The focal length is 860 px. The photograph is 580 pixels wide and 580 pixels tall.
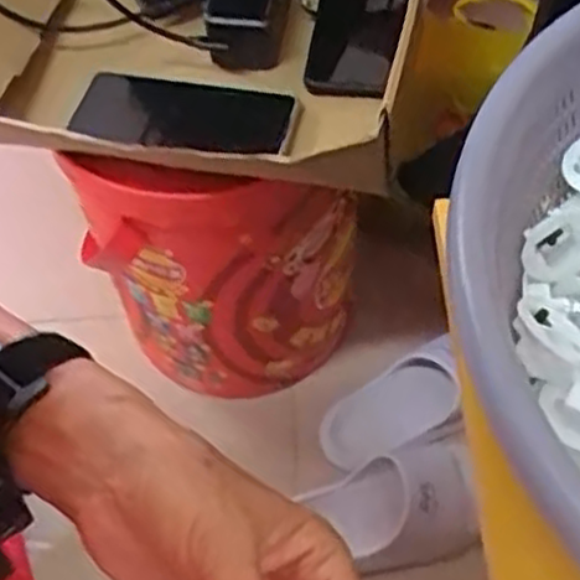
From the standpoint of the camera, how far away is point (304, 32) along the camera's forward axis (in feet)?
2.212

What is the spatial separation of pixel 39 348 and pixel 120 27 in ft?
1.317

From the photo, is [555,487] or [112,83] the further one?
[112,83]

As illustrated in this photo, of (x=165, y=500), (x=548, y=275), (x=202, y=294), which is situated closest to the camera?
(x=165, y=500)

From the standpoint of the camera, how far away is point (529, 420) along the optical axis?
235mm

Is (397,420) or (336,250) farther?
(397,420)

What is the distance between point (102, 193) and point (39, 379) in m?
0.329

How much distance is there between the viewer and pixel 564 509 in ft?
0.738

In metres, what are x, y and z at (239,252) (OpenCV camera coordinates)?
(-0.039, -0.030, 0.680)

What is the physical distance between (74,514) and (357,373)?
60.9 cm

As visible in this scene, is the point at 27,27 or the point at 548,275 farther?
the point at 27,27

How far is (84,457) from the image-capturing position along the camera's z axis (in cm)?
30.8

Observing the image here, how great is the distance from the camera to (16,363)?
0.328 meters

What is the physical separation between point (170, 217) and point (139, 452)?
36.0 cm

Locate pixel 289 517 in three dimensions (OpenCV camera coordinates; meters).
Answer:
(0.000, 0.079, 0.301)

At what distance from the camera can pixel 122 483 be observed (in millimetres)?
298

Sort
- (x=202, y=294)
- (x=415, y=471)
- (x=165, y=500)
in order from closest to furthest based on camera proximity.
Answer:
(x=165, y=500)
(x=202, y=294)
(x=415, y=471)

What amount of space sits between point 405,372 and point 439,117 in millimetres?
271

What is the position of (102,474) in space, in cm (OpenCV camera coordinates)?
(-6.5, 6.4, 30.4)

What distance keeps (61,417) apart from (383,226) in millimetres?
700

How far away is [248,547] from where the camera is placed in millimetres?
279

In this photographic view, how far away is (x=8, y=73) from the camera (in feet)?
2.082

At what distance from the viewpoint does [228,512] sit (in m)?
0.283
